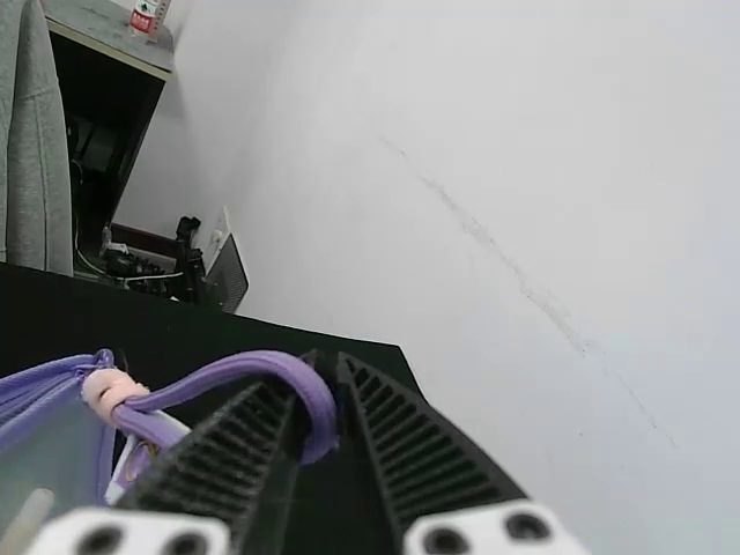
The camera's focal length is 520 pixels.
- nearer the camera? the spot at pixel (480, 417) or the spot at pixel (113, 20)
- the spot at pixel (480, 417)
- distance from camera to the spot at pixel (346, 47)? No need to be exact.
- 1.3 metres
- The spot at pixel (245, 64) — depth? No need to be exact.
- 1.7 metres
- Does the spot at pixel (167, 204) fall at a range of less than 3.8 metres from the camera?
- yes
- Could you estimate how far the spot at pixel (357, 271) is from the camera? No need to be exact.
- 1.0 metres
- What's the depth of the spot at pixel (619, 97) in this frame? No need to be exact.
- 0.6 metres
